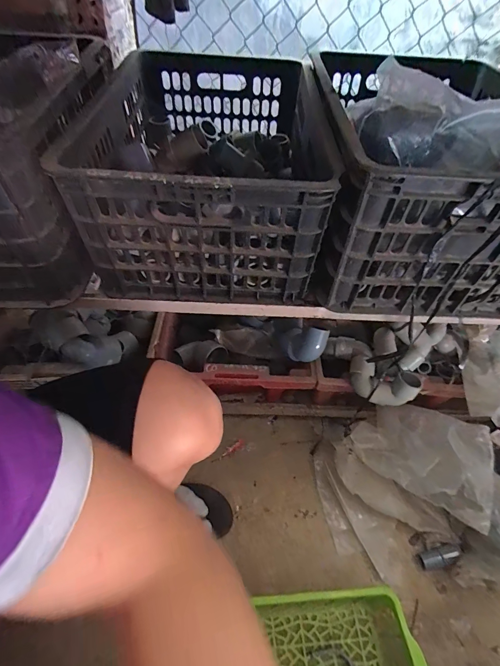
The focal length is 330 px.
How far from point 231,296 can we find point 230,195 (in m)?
0.16

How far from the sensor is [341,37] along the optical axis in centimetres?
79.6

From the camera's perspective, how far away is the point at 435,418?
2.199 feet

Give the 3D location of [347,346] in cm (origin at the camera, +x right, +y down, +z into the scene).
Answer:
(21.0, 2.9, 70.8)

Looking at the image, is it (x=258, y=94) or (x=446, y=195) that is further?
(x=258, y=94)

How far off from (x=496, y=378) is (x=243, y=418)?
1.767 feet

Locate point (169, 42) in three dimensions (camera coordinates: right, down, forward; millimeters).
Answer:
(-191, -688, 781)

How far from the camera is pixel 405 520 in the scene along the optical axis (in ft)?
2.04

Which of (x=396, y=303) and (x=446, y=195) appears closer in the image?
(x=446, y=195)

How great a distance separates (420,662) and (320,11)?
4.033 feet

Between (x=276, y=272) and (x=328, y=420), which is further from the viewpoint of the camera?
(x=328, y=420)

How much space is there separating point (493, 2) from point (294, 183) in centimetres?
90.6

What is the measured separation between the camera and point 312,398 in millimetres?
794

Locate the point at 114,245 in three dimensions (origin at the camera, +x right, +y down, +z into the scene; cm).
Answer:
(-16.6, -10.7, 40.3)

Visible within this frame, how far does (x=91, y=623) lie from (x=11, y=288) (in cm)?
53.3

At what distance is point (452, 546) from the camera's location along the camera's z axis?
61.7 centimetres

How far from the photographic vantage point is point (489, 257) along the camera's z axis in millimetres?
393

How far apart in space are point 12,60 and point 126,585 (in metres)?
0.60

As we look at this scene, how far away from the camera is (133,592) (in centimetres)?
15.5

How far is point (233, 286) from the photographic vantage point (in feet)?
1.52

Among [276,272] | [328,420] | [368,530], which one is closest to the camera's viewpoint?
[276,272]

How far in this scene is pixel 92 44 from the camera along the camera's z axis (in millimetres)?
539

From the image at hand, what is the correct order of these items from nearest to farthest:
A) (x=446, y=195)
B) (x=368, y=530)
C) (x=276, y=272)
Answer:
(x=446, y=195) < (x=276, y=272) < (x=368, y=530)
